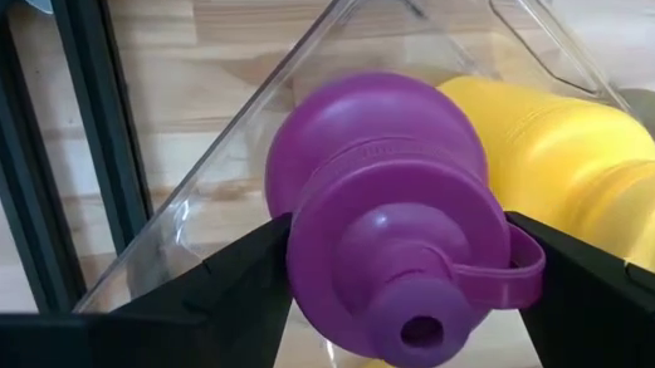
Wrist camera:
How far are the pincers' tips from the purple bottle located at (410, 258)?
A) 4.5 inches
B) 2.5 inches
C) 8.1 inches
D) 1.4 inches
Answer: D
